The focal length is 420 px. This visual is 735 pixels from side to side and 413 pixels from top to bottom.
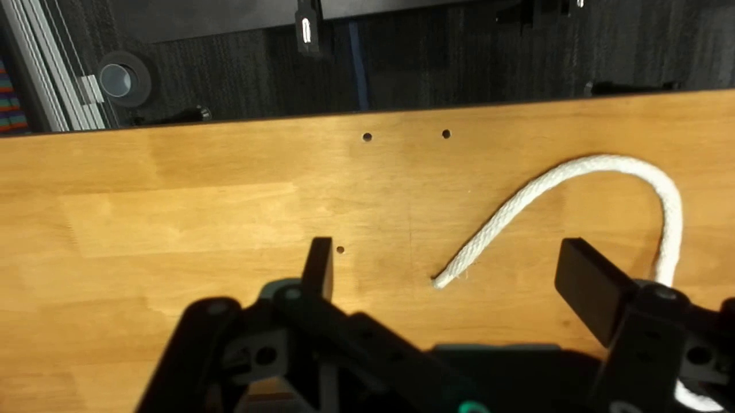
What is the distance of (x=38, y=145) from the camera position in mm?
451

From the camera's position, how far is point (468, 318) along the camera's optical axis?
503mm

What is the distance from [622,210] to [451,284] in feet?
0.650

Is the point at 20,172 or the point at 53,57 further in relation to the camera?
the point at 53,57

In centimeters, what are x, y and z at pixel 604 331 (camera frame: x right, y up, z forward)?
(7.3, -3.8, 13.1)

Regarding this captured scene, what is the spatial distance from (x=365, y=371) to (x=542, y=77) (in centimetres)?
136.3

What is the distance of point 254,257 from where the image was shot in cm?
48.7

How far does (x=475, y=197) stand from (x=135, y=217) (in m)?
0.377

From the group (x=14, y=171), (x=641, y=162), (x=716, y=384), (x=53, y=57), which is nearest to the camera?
(x=716, y=384)

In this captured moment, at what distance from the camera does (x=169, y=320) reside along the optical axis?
522 mm

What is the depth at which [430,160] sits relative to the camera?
43.8cm

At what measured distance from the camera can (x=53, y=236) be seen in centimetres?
48.7

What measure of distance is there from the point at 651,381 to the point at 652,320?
0.025 metres

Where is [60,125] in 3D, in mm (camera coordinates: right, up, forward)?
(-925, 250, 1260)

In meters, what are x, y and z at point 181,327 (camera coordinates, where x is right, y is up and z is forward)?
(-0.045, -0.028, 0.100)

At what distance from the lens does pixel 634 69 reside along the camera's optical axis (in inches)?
49.44

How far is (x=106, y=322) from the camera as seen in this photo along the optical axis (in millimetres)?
526

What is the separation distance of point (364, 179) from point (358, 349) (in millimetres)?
367

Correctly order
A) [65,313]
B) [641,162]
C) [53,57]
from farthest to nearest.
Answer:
[53,57] > [65,313] > [641,162]

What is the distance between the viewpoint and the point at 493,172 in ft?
1.445

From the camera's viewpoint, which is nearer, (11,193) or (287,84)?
(11,193)

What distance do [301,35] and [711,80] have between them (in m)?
1.409

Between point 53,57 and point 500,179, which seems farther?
point 53,57
